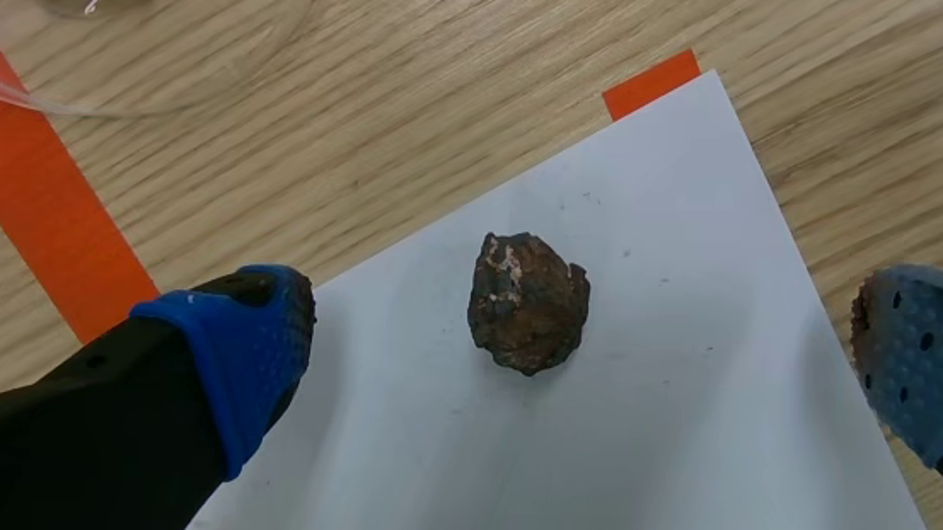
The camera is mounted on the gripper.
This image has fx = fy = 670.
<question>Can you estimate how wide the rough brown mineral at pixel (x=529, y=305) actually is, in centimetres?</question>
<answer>2.2 cm.</answer>
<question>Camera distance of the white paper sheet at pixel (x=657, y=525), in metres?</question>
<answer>0.146 m.</answer>
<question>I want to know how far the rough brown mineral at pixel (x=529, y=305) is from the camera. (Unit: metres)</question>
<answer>0.116 m.</answer>
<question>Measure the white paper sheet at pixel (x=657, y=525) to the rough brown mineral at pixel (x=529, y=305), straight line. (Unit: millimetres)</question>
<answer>63 mm.</answer>
